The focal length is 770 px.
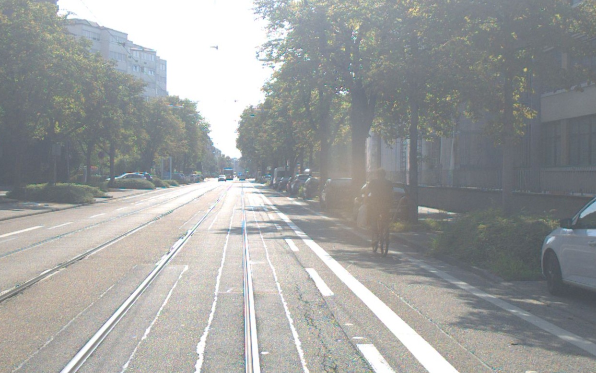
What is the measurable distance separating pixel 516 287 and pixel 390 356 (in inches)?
228

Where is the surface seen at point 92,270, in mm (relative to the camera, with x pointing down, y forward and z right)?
(1258, 12048, -3222)

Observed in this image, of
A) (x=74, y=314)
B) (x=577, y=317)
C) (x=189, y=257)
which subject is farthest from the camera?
(x=189, y=257)

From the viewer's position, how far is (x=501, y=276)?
1271 centimetres

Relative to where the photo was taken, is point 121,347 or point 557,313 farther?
point 557,313

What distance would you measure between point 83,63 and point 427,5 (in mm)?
28917

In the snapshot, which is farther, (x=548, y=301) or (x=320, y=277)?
(x=320, y=277)

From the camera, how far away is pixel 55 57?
3949cm

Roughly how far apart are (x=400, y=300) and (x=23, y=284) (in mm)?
5098

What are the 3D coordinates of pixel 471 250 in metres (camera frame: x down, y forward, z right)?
(1.13, 14.48, 3.21)

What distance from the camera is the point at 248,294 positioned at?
10.0 meters

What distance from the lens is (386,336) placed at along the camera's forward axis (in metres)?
7.42

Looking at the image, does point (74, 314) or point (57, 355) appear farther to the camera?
point (74, 314)

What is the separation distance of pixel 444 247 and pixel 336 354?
985 centimetres

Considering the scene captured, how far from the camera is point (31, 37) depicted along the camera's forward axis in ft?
129

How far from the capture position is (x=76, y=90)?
40.2 m

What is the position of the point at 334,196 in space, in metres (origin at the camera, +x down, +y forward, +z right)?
(0.48, 38.23, 1.78)

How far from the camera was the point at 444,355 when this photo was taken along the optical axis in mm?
6747

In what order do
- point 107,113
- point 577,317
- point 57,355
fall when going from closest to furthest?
1. point 57,355
2. point 577,317
3. point 107,113

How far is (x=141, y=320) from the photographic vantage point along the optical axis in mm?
8047

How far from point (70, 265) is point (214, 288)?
346 centimetres

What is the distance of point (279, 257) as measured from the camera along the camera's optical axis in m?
14.5

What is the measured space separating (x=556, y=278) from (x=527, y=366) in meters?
4.91
